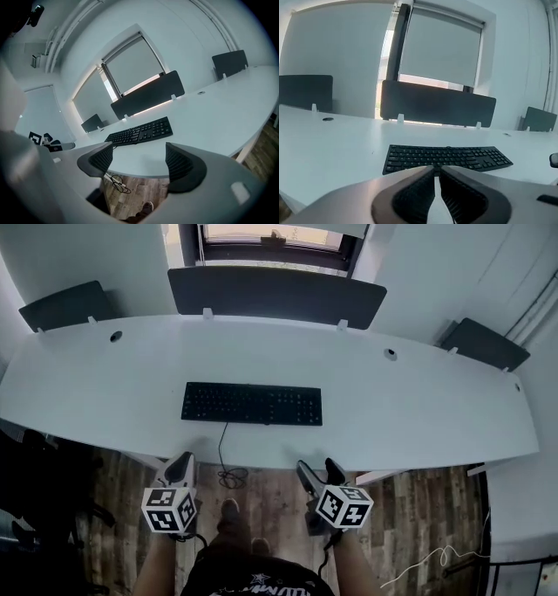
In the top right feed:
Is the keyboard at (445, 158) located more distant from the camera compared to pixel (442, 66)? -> no
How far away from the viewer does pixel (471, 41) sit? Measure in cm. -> 82.0 centimeters
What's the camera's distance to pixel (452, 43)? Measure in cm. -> 82.1 centimeters
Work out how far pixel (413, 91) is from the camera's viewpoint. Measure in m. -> 0.636 meters
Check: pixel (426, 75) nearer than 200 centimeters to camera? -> yes
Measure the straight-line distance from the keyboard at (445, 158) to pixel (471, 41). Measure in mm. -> 1015 millimeters
